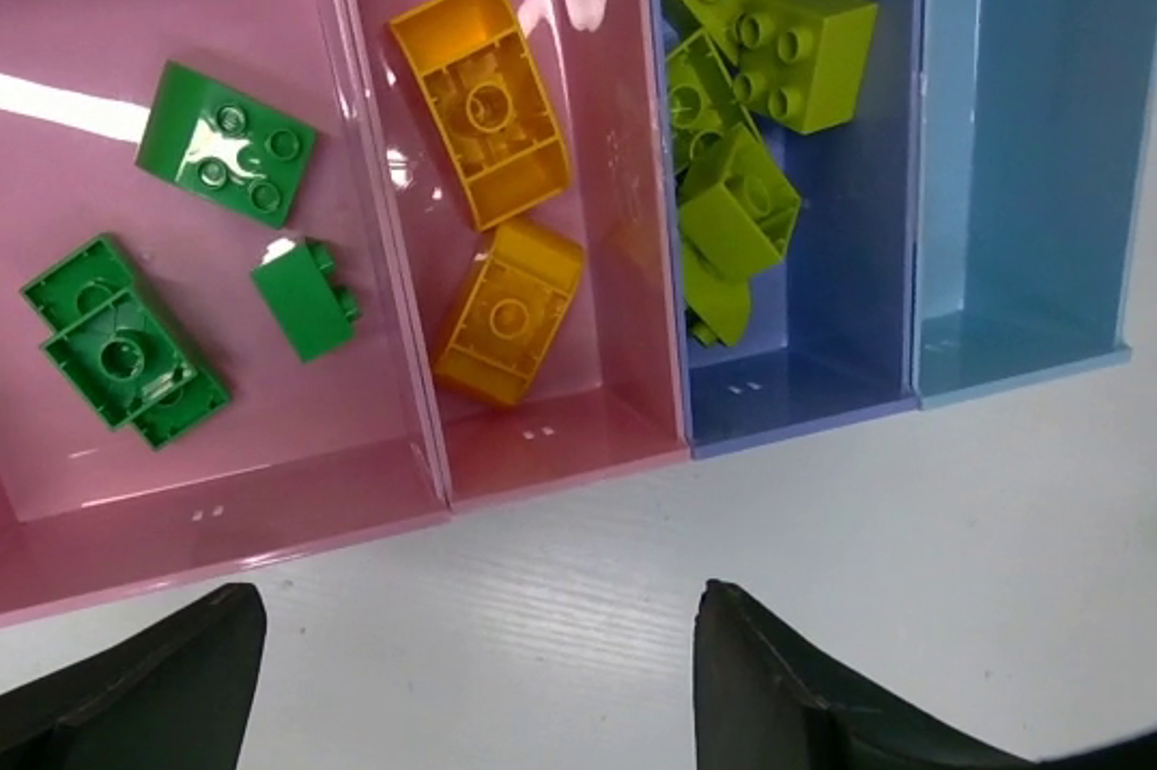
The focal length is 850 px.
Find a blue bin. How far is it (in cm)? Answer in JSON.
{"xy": [1039, 74], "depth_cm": 27.3}
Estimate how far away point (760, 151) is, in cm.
25.6
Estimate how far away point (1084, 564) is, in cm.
39.1
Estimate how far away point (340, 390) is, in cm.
29.8
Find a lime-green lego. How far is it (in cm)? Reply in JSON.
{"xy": [805, 37], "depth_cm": 23.2}
